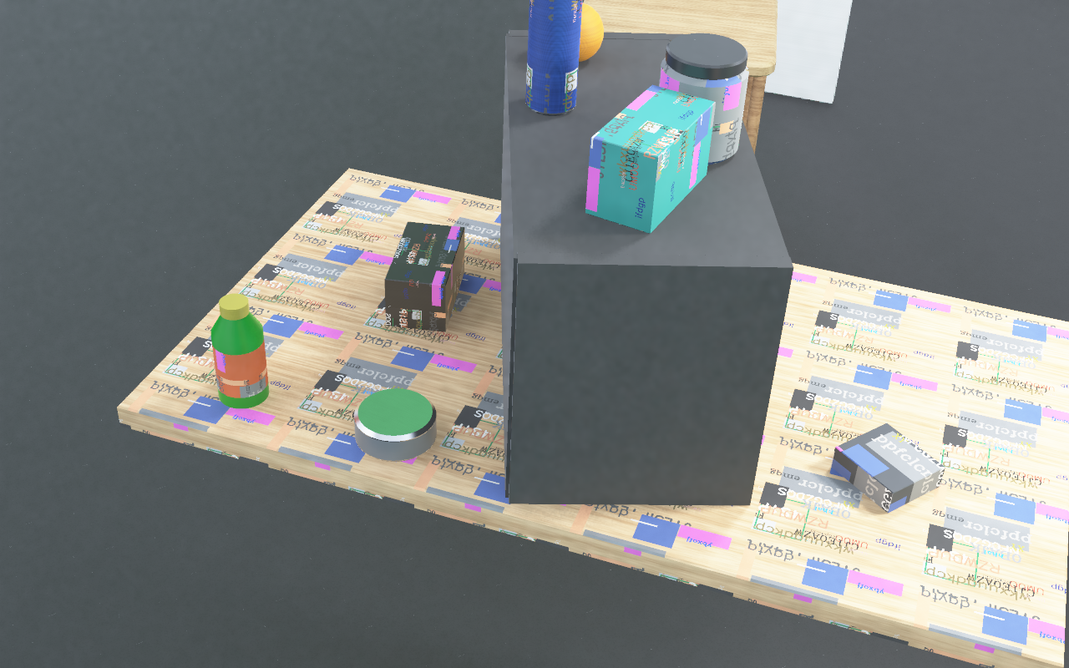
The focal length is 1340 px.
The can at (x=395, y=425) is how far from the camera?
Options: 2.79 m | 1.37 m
1.37 m

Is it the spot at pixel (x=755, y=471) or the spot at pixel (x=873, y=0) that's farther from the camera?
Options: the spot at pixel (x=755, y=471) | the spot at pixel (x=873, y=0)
the spot at pixel (x=873, y=0)

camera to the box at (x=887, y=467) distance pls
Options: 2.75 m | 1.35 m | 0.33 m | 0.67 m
1.35 m

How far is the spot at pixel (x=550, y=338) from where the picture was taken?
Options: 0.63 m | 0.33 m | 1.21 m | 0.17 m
1.21 m

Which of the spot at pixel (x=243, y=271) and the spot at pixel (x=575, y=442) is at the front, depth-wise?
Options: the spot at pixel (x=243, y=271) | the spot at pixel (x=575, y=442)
the spot at pixel (x=575, y=442)

